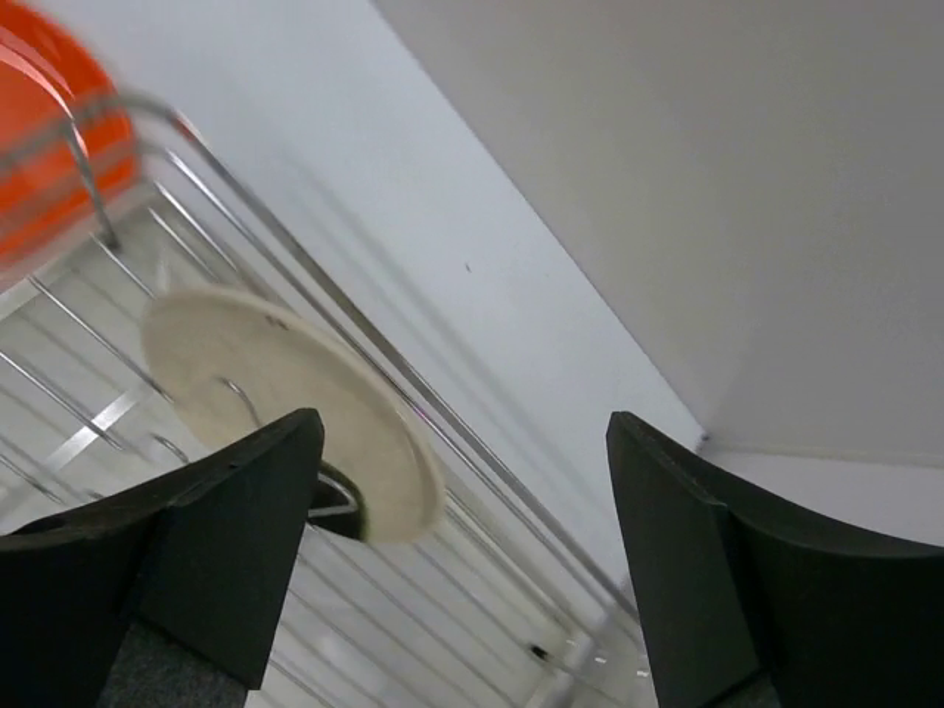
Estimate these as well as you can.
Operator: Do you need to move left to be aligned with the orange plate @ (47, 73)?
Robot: yes
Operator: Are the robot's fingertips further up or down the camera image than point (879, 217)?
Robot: down
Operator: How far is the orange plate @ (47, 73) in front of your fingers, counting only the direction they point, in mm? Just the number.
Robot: 217
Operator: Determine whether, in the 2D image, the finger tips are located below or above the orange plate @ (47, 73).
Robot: below
